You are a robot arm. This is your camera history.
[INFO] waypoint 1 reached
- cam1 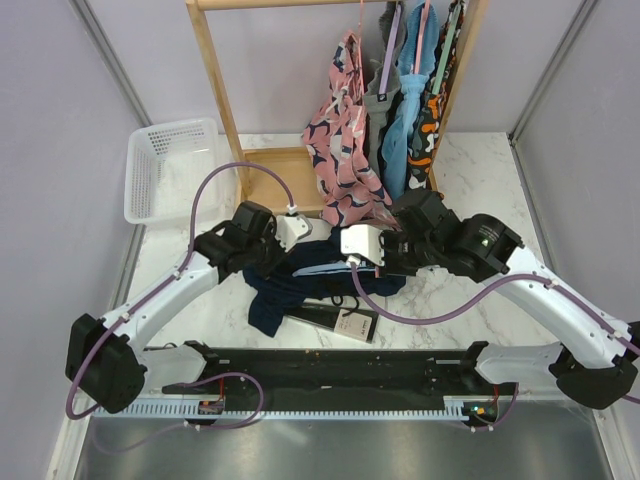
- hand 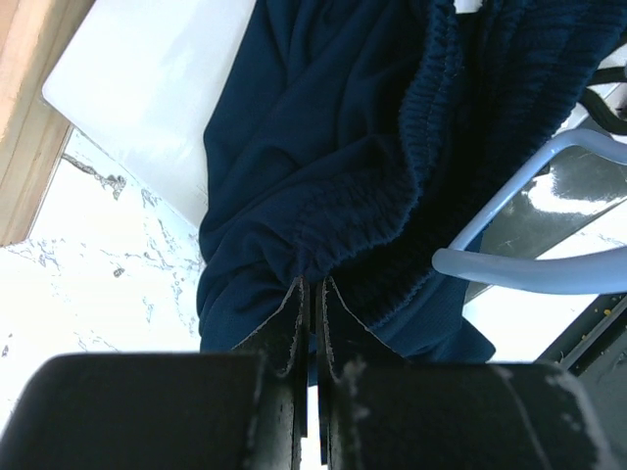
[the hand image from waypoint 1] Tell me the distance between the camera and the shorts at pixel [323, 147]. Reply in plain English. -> Close to 18.8 centimetres.
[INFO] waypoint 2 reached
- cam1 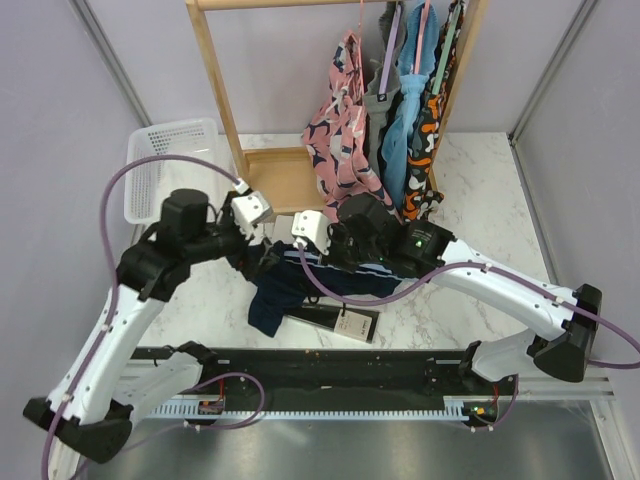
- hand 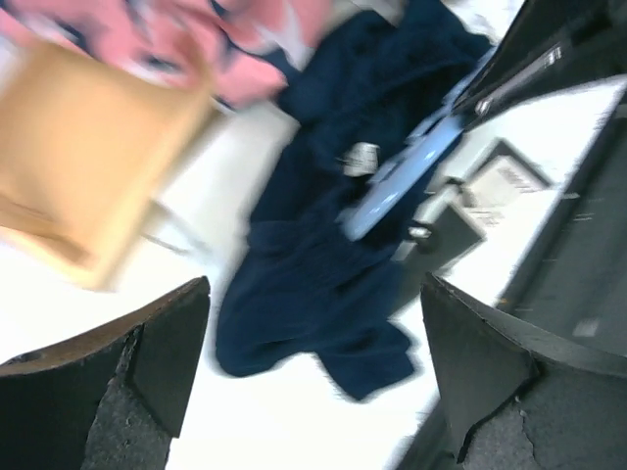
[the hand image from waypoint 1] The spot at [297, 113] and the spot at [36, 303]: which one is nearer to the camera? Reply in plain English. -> The spot at [297, 113] is in front.
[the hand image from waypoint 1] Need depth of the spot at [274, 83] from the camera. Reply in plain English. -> Somewhere near 19.4 centimetres.
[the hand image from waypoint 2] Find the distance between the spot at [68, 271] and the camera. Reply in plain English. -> Estimated at 39.3 centimetres.
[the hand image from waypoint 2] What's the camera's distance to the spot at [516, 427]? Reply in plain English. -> About 7.8 centimetres from the camera.
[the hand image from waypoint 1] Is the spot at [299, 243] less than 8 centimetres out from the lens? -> no
